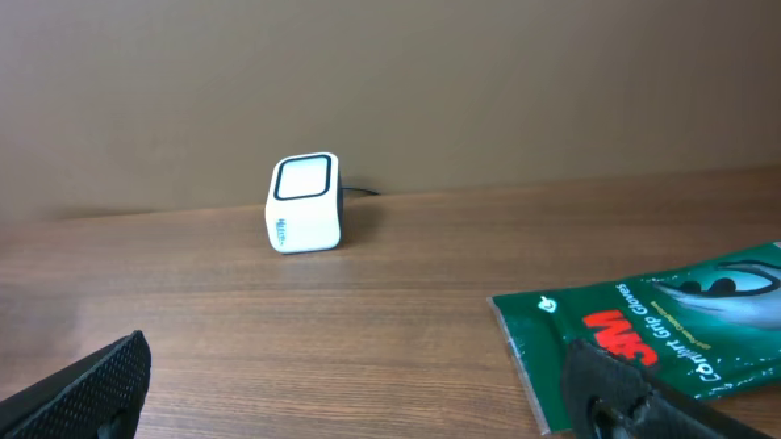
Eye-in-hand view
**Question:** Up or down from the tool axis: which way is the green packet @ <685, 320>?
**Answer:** Down.

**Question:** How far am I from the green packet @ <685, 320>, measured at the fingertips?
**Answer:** 32.4 cm.

